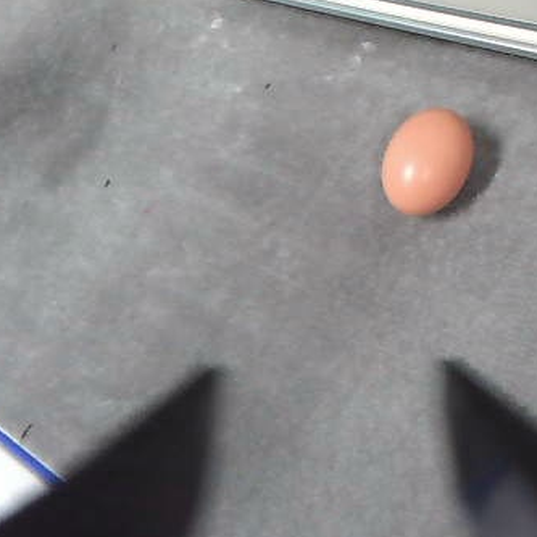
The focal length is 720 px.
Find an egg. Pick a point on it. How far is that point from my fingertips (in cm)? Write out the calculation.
Where the fingertips would meet: pixel (333, 385), depth ≈ 12.3 cm
Egg: pixel (431, 152), depth ≈ 35.2 cm
Ahead = object depth − fingertip depth = 35.2 − 12.3 = 22.9 cm
Right of the fingertips ≈ 4.9 cm
Down from the fingertips ≈ -5.8 cm
Straight-line distance = √(ahead² + right² + down²) = √(22.9² + 4.9² + (-5.8)²) = 24.1 cm
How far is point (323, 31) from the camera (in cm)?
46.7
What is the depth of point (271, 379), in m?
0.364
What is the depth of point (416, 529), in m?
0.308
